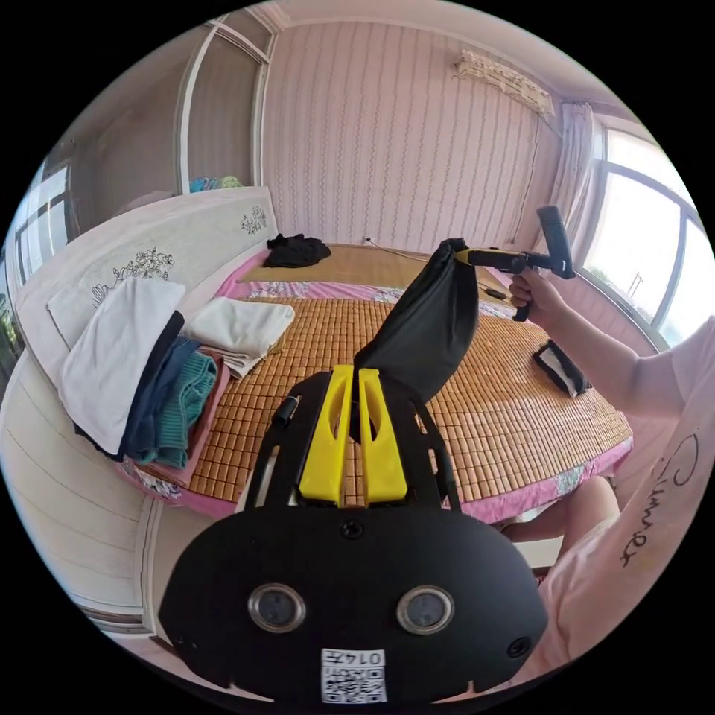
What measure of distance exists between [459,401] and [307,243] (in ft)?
5.985

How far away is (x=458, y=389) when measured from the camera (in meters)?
0.701

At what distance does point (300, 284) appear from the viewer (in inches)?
48.48

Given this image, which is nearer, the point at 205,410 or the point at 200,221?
the point at 205,410

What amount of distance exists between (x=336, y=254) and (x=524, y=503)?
208.6 centimetres

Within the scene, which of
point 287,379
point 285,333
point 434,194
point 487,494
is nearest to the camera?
point 487,494

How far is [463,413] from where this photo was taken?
62.1 cm

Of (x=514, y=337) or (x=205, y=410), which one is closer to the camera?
(x=205, y=410)

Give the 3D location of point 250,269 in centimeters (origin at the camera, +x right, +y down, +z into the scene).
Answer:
(-86.7, -75.2, 143.0)

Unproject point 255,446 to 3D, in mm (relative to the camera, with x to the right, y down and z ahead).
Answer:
(-267, 212, 474)

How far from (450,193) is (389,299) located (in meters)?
1.671

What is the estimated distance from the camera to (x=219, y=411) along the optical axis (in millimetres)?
532

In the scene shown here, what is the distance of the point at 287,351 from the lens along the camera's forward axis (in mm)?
763

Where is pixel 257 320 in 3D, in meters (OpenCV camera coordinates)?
(-0.364, -0.154, 0.683)

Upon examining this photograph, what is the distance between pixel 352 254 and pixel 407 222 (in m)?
0.767

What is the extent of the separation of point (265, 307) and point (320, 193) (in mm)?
1850

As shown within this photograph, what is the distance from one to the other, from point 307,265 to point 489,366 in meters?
1.426

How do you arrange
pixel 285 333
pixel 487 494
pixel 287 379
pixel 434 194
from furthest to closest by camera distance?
pixel 434 194 > pixel 285 333 > pixel 287 379 > pixel 487 494

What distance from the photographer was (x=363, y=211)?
1.863 metres

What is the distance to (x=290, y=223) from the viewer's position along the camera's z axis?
1961mm

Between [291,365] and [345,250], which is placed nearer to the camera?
[291,365]

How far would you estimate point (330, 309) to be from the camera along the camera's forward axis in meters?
1.009

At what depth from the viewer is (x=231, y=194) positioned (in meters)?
1.107
